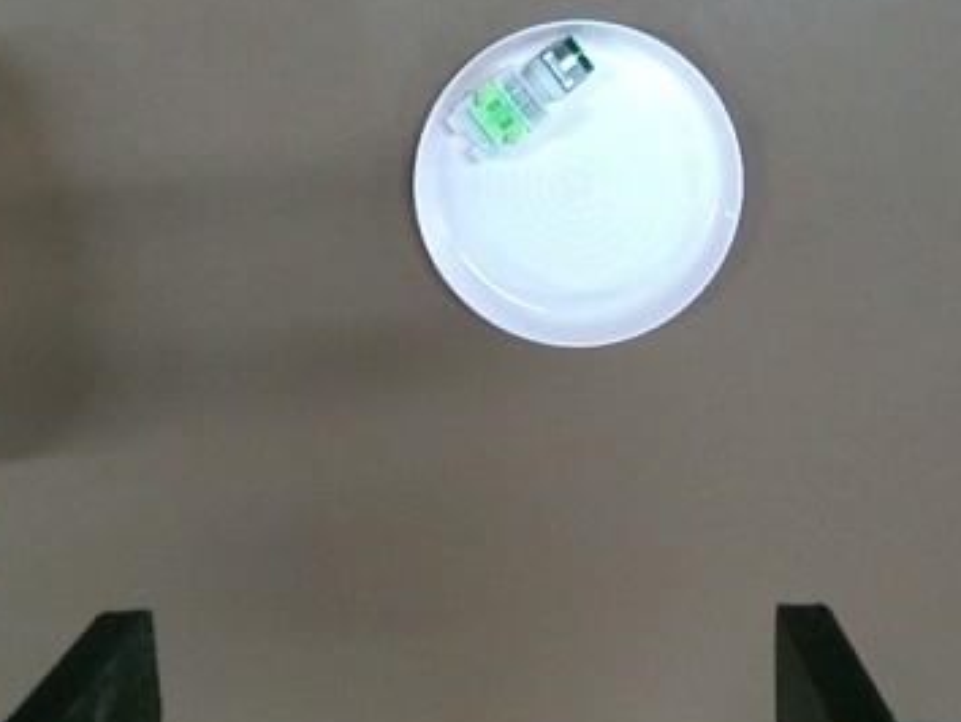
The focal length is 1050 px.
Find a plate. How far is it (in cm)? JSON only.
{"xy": [593, 229], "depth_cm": 61.1}
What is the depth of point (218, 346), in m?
0.630
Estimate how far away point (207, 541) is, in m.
0.653
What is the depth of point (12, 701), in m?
0.674
